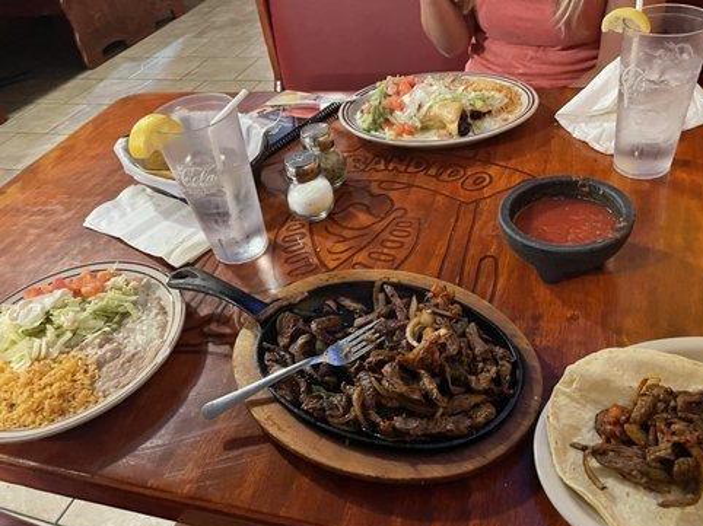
Report the depth value at the wooden skillet trivet.
around 0.775 meters
How long do you think the salad plate located at (438,110) is?
around 0.279 meters
The black cast iron skillet located at (360,296) length?
around 0.371 meters
Need the bigger of the white plate located at (454,142) and the sizzling fajita skillet located at (365,295).
the sizzling fajita skillet
How long is the wooden skillet trivet, as best you can tell?
around 0.260 meters
How far is the white plate located at (454,142) from me, looking through this camera?
around 1.199 meters
